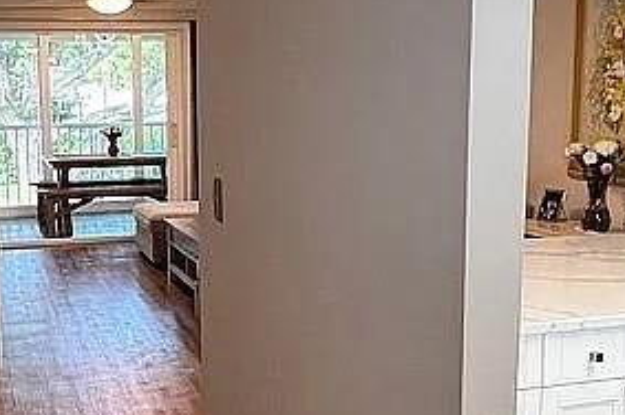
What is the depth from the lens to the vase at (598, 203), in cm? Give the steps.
Edges: (601, 173), (594, 232)
True span across the line of sight: about 24.7 cm
Apparent span = sqrt((601 - 594)^2 + (232 - 173)^2) = 59 px
Focal length: about 1000 px
Depth = focal length * true span / apparent span = 1000 * 24.7 / 59 = 418.6 cm
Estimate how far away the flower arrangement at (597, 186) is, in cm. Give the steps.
Edges: (599, 140), (598, 233)
True span across the line of sight: about 38.7 cm
Apparent span = sqrt((599 - 598)^2 + (233 - 140)^2) = 93 px
Depth = focal length * true span / apparent span = 1000 * 38.7 / 93 = 416.1 cm
